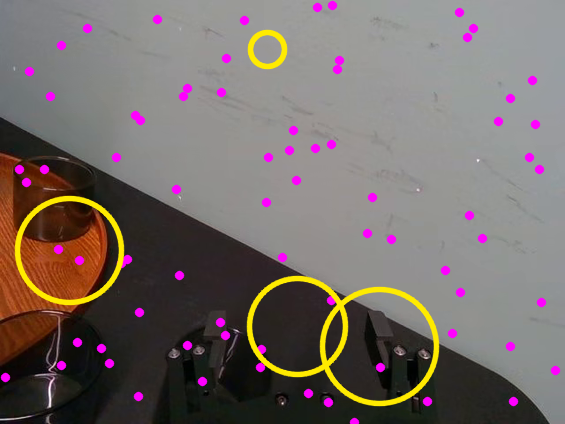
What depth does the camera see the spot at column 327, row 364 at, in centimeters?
32.3 centimetres
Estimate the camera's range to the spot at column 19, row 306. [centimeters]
25.9 centimetres
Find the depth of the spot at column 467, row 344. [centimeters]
41.9 centimetres
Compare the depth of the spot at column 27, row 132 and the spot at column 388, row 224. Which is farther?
the spot at column 27, row 132
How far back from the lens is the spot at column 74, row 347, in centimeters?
21.6 centimetres
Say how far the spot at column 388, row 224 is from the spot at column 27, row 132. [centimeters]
51.8 centimetres
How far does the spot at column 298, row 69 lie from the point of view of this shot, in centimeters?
37.4 centimetres
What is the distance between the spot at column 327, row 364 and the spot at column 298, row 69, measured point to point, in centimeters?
30.2 centimetres
